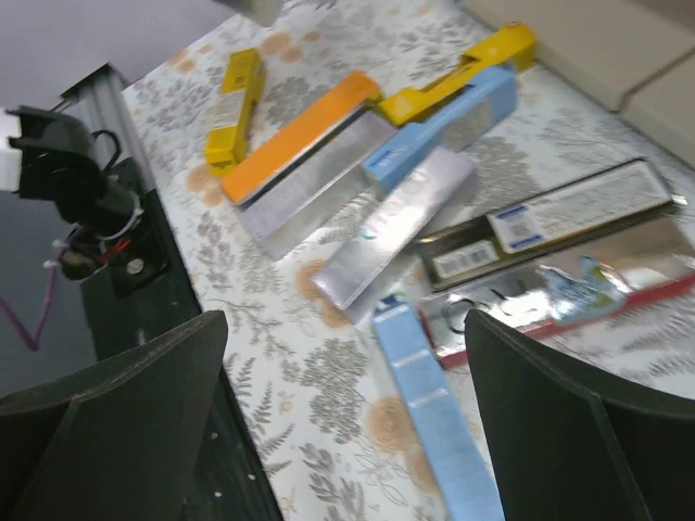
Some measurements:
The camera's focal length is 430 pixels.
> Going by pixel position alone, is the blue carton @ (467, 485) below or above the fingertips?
below
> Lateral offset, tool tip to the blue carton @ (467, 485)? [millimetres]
right: 77 millimetres
